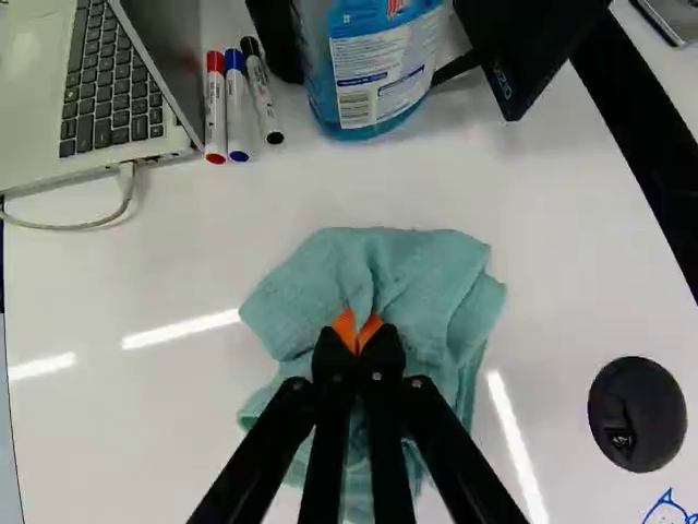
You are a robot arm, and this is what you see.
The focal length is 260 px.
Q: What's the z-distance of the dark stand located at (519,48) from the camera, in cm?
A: Looks like 18.0 cm.
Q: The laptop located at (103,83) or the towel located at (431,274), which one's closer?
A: The closer one is the towel.
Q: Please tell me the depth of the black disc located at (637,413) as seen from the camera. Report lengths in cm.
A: That's 20.5 cm.
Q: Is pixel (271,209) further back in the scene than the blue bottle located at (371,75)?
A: yes
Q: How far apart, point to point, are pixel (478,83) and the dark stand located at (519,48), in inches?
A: The distance is about 3.8 in.
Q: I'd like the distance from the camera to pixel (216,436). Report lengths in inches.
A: 7.9 in or so.
